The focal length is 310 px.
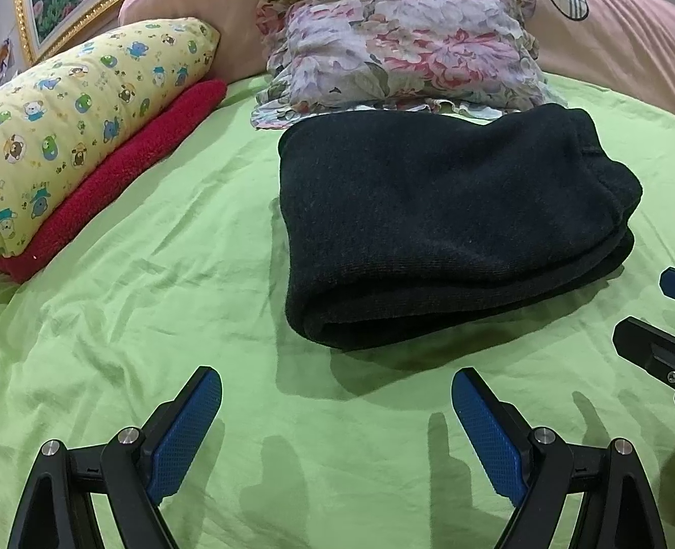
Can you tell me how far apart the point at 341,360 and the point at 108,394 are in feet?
0.48

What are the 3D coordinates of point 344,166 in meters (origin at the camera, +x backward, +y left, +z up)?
(-0.159, -0.004, 0.057)

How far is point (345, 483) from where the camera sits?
0.366 ft

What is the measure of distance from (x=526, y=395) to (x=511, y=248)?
0.07 m

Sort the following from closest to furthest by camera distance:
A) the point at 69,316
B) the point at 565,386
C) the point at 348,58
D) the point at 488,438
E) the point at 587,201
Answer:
the point at 488,438 < the point at 565,386 < the point at 587,201 < the point at 69,316 < the point at 348,58

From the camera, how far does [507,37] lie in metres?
0.31

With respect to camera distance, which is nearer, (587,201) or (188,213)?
(587,201)

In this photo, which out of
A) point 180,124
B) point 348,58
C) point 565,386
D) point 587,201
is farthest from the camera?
point 180,124

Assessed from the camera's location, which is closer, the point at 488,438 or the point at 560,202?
the point at 488,438

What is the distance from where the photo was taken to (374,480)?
4.39 inches

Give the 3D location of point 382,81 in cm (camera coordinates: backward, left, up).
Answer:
(-36.2, -6.0, 25.6)

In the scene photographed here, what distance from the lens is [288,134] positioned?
20.6cm

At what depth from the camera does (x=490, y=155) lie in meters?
0.17

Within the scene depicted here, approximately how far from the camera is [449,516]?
0.311 feet

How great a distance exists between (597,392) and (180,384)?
0.23 meters

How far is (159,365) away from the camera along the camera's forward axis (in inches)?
6.27

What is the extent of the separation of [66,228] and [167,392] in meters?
0.29

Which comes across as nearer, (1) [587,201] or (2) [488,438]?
(2) [488,438]

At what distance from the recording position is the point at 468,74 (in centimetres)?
33.1

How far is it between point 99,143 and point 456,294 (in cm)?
43.2

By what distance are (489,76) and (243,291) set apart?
16.01 inches

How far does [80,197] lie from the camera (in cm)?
28.6

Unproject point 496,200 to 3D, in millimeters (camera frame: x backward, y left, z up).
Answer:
(-151, -85, 40)
